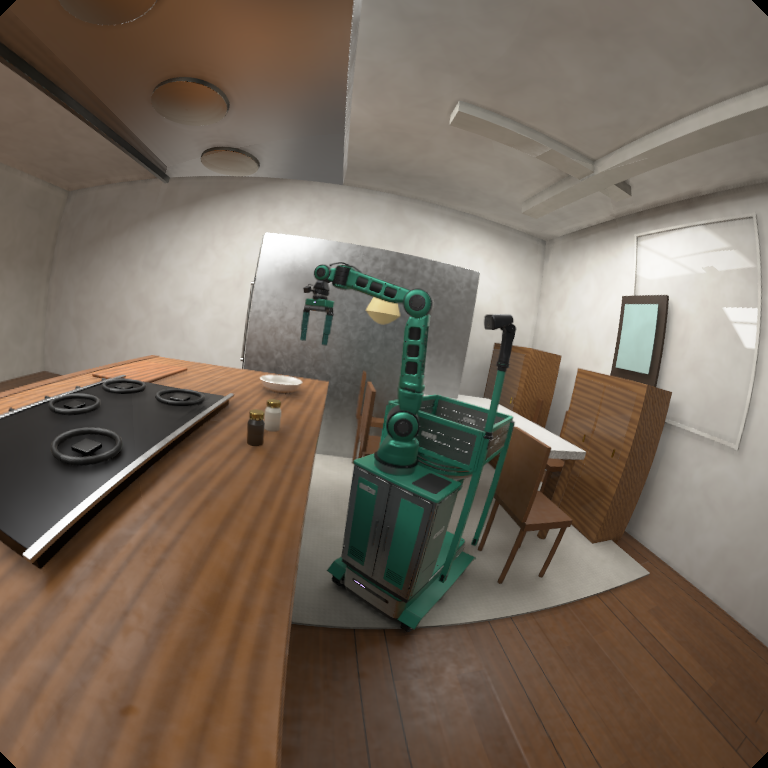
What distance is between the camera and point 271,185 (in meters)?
3.521

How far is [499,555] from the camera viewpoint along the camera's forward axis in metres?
1.865

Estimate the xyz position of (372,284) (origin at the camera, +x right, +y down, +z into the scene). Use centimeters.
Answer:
(-4.3, -37.6, 117.2)

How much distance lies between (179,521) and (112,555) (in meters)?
0.154

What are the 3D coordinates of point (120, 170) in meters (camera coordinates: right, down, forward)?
(-3.728, -3.020, 2.703)

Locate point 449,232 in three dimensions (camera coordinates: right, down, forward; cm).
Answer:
(88.7, -205.2, 395.1)

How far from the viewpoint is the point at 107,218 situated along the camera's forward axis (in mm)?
3164

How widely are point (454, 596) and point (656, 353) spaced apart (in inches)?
101.87

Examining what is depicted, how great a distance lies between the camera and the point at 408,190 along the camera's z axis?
11.716 feet

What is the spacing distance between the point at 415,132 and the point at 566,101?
1.376m

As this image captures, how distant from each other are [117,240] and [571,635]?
6.459 m

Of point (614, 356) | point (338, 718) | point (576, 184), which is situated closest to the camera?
point (338, 718)

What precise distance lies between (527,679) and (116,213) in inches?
258.00

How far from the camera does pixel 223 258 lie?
3626 mm

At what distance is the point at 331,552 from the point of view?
1.708 m

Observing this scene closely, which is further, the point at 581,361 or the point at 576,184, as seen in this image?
the point at 581,361

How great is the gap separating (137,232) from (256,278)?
273.9cm

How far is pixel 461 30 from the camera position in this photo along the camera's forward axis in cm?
97.8

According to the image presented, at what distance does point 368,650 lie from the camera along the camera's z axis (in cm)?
106.6

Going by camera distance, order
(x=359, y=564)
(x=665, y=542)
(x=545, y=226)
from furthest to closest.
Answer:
(x=545, y=226) > (x=665, y=542) > (x=359, y=564)

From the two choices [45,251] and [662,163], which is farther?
[45,251]

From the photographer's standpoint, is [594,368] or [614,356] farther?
[594,368]

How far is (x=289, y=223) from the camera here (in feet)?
12.024
